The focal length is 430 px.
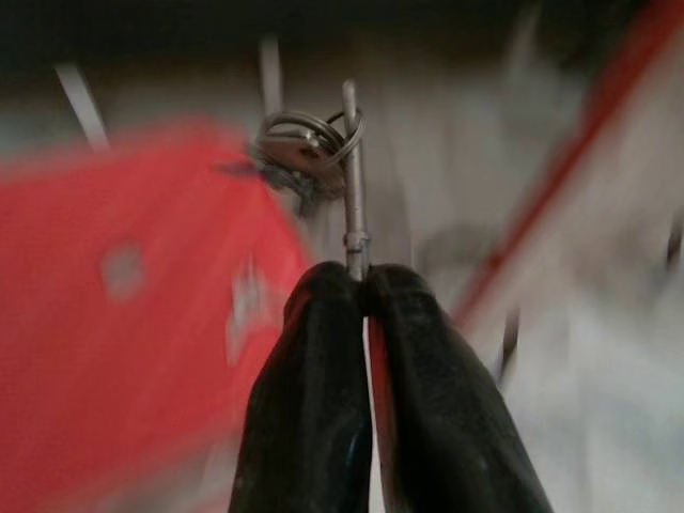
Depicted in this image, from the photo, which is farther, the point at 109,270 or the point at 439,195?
the point at 439,195

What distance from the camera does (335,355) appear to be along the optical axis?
0.062 meters

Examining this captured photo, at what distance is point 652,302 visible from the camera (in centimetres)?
90.6

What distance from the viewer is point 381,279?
8.6 centimetres

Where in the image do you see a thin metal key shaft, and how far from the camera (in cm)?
(351, 171), 10.6 cm

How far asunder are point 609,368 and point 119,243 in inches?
34.29

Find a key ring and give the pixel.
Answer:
(305, 143)

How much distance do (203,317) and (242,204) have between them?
0.109 meters

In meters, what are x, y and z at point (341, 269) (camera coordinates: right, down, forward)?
(0.000, 0.004, 0.089)

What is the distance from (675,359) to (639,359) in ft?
0.261

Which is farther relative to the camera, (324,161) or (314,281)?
(324,161)

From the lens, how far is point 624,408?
2.600 ft

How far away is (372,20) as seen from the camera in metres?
0.869

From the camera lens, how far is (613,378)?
2.670ft

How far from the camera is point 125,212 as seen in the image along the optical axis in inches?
13.85

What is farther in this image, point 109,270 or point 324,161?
point 109,270

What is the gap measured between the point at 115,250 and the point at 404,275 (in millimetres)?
309

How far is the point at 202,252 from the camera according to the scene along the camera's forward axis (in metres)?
0.340

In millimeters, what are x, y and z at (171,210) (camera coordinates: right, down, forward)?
(-142, -35, 359)
